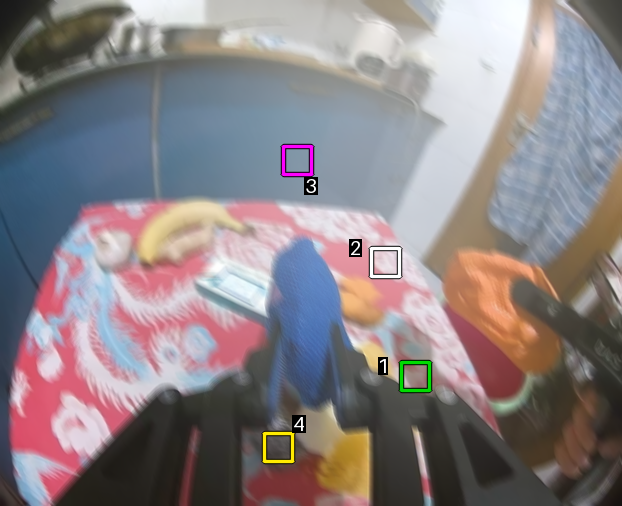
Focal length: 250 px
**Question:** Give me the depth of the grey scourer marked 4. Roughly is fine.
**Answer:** About 13 centimeters

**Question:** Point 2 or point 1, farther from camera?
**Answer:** Point 2

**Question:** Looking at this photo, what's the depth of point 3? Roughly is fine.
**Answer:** About 66 centimeters

